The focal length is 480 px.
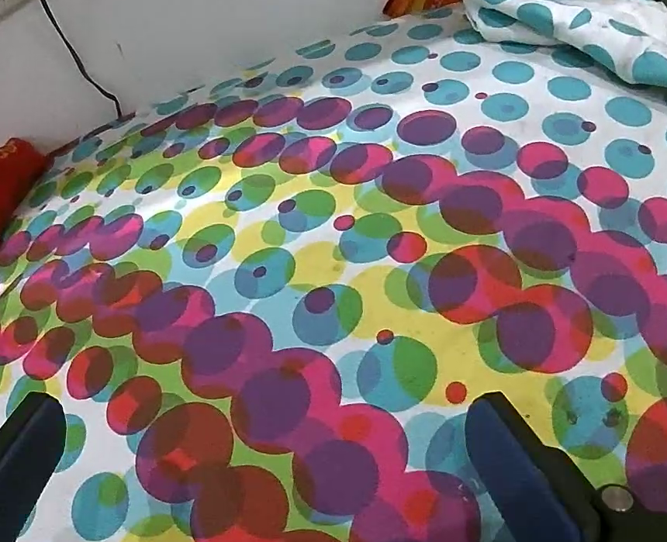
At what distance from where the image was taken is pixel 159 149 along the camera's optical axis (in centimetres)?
27.0

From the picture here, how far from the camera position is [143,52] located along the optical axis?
287 mm

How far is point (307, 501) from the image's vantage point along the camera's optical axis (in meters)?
0.123

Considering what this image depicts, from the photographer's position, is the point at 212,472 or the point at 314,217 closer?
the point at 212,472

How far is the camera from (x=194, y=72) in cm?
30.9

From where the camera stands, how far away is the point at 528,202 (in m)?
0.174

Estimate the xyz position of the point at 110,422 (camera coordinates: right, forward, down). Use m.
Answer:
(-0.079, 0.154, 0.056)

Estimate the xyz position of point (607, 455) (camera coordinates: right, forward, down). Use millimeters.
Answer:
(77, 108, 50)

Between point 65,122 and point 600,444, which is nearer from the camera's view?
point 600,444

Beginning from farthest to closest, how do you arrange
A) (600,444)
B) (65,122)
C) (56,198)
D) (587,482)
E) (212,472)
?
1. (65,122)
2. (56,198)
3. (212,472)
4. (600,444)
5. (587,482)

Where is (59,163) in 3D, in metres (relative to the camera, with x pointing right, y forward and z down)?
(-0.197, 0.300, -0.079)

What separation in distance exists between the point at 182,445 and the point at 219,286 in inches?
2.61

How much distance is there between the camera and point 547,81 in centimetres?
22.2

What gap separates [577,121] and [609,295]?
9.9 cm

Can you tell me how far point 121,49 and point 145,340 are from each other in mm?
220

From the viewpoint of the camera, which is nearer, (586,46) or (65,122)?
(586,46)

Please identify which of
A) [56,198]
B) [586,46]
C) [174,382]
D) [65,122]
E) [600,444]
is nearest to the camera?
[600,444]

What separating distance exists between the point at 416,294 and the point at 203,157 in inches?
5.93

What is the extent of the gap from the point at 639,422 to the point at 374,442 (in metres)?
0.078

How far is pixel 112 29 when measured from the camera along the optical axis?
268 mm

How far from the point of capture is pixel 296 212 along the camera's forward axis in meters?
0.202

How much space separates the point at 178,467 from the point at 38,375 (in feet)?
0.292

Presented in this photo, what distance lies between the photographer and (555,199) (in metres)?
0.170
